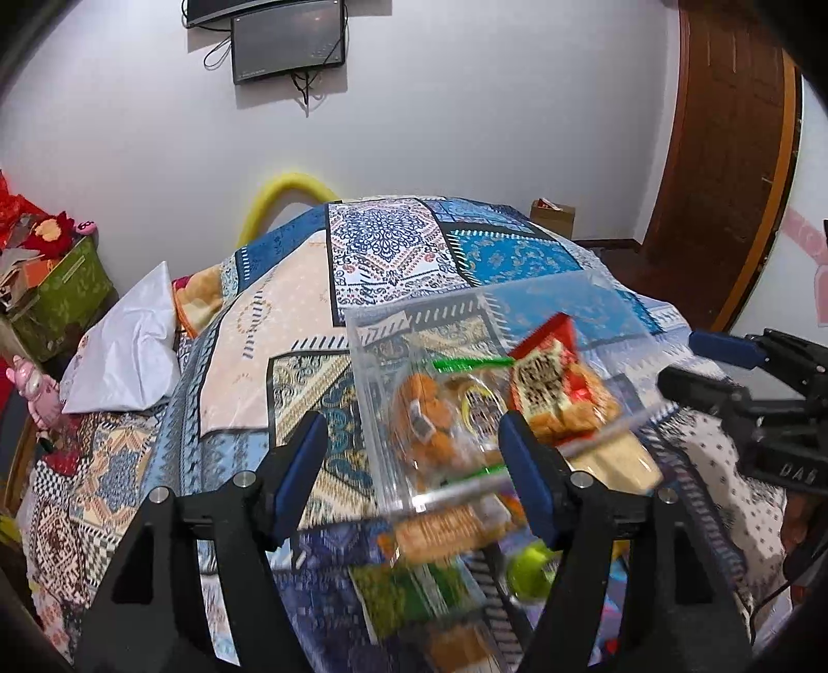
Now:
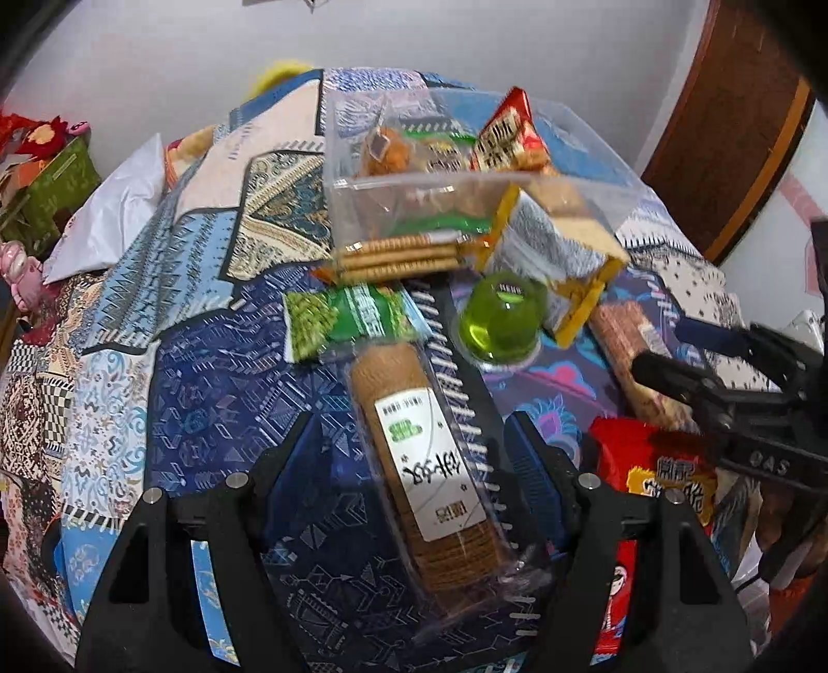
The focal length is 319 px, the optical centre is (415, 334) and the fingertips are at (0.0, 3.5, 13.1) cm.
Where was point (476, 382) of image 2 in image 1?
[524, 627]
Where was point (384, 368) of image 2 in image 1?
[452, 650]
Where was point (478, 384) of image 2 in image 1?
[526, 627]
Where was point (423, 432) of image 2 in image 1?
out of view
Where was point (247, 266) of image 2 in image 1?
[299, 519]
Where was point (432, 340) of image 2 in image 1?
[489, 606]
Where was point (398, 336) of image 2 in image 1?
[460, 611]
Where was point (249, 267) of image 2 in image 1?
[301, 520]
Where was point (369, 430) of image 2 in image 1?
out of view
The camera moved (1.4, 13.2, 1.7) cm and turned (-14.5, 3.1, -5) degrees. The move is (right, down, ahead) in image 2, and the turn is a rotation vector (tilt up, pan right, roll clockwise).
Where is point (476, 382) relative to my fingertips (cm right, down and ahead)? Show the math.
Same point in image 1: (524, 627)
Lens distortion: too large to triangulate
Depth by eye ≈ 16.6 cm
Right of the camera = (x − centre x) × depth ÷ focal length = (476 − 415) × 16.6 ÷ 319 = 3.2 cm
Down from the camera = (y − centre y) × depth ÷ focal length = (382 − 334) × 16.6 ÷ 319 = 2.5 cm
Offset = (right, down, depth) − fingertips = (3.2, 2.5, 16.6) − (0.0, 3.5, 13.1) = (3.2, -1.0, 3.5) cm
Between the fingers? no
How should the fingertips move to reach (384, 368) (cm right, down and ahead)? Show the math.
Same point in image 1: (452, 650)
Lens distortion: too large to triangulate
Depth by eye ≈ 13.6 cm
Right of the camera = (x − centre x) × depth ÷ focal length = (384 − 415) × 13.6 ÷ 319 = -1.3 cm
Down from the camera = (y − centre y) × depth ÷ focal length = (368 − 334) × 13.6 ÷ 319 = 1.4 cm
Offset = (right, down, depth) − fingertips = (-1.3, 1.4, 13.6) − (0.0, 3.5, 13.1) = (-1.3, -2.1, 0.5) cm
Between the fingers? maybe
